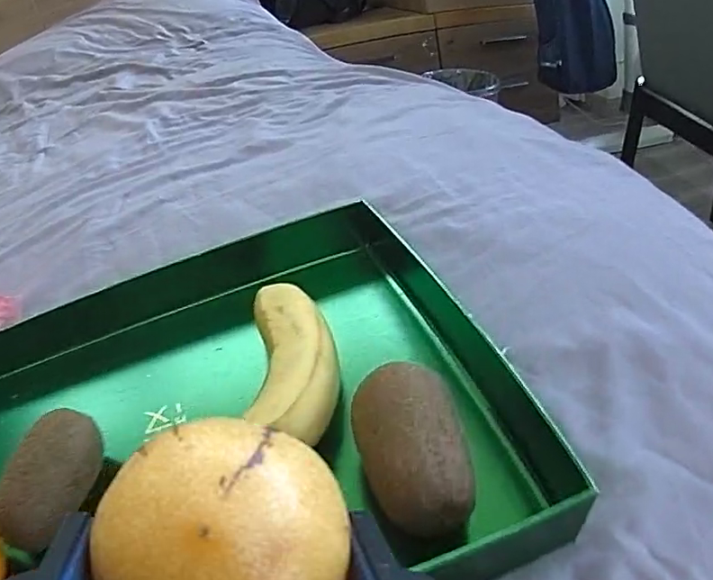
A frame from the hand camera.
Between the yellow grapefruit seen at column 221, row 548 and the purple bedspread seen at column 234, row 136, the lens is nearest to the yellow grapefruit.
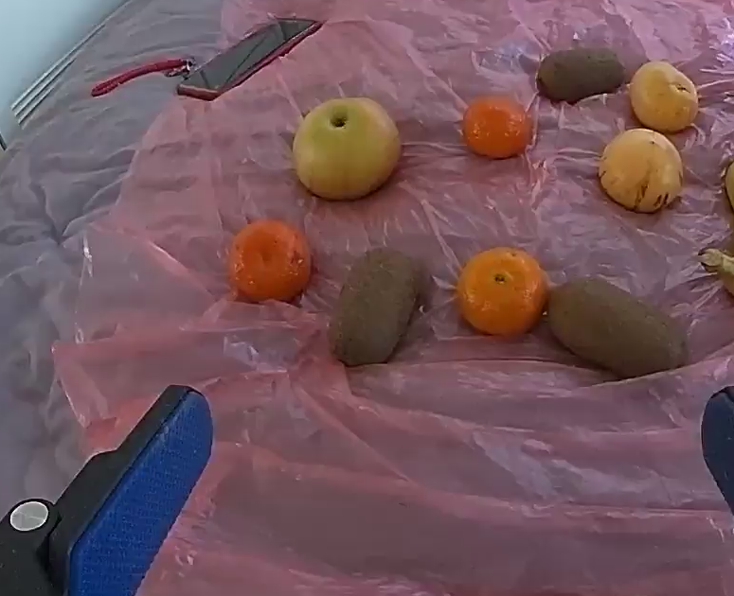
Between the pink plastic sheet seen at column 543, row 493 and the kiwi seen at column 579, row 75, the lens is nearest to the pink plastic sheet.
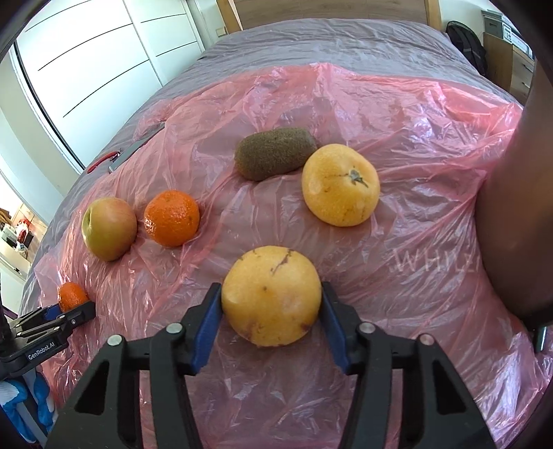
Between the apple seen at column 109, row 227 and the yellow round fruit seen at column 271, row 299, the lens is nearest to the yellow round fruit.
